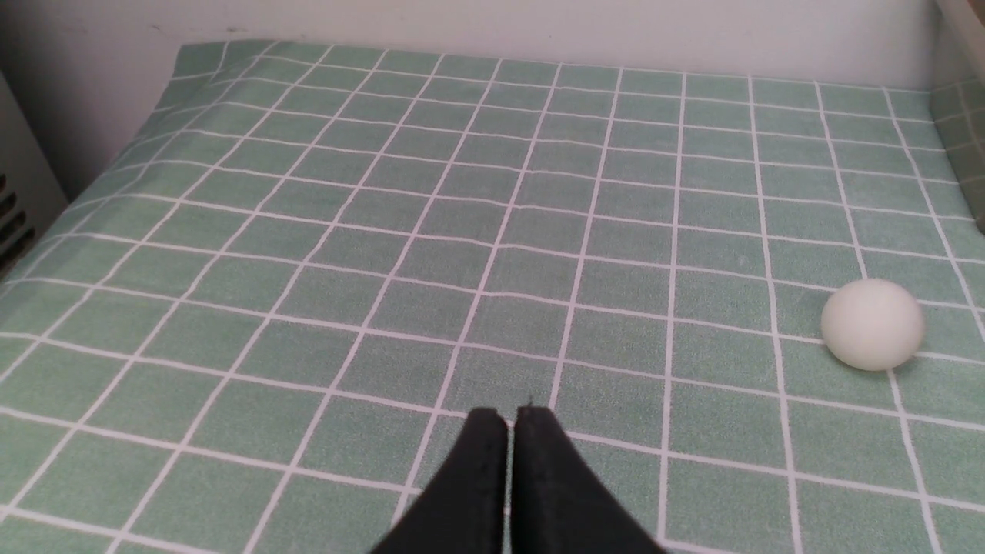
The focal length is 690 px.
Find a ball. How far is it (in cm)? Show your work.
Position in the image: (872, 324)
Edges: (872, 278), (872, 371)
Size in the image = 371 - 278 = 93 px
True size: about 3.9 cm
Distance from the camera = focal length * true size / size in the image = 690 * 3.9 / 93 = 28.9 cm
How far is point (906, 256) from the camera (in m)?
0.351
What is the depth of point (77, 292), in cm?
33.2
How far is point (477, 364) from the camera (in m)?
0.299
